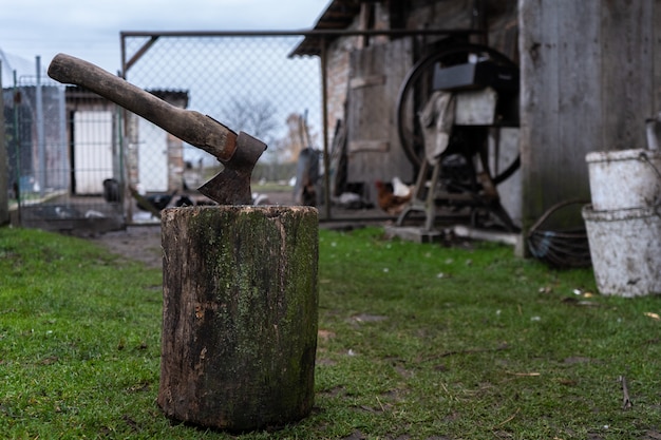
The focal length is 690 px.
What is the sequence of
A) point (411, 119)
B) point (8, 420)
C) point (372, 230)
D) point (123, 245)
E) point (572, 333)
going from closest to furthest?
point (8, 420) → point (572, 333) → point (123, 245) → point (372, 230) → point (411, 119)

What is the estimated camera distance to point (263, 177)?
71.4ft

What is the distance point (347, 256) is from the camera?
20.5ft

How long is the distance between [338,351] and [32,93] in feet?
20.1

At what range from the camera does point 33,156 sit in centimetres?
774

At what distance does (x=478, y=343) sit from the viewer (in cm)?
336

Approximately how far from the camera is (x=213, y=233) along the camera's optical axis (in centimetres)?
207

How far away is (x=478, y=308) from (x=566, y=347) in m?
0.88

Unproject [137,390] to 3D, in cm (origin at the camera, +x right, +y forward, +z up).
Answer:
(-67, 239, -60)

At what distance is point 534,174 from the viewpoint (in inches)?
223

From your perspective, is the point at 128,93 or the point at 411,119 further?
the point at 411,119

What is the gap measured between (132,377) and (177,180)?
16.3 m

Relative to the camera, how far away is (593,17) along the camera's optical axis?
5695 mm

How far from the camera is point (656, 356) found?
10.0ft

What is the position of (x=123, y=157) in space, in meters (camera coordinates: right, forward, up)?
(-2.33, 7.70, 0.70)

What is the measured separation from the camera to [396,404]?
2.45 metres

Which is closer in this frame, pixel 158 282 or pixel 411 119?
pixel 158 282

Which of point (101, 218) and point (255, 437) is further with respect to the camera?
point (101, 218)

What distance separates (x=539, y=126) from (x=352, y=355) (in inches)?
131

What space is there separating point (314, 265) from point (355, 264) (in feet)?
12.0

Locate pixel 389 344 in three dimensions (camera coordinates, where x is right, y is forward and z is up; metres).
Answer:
(0.28, 3.29, -0.60)

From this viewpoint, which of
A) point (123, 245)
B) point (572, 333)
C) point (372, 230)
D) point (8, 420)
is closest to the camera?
point (8, 420)

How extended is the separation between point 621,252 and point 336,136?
311 inches
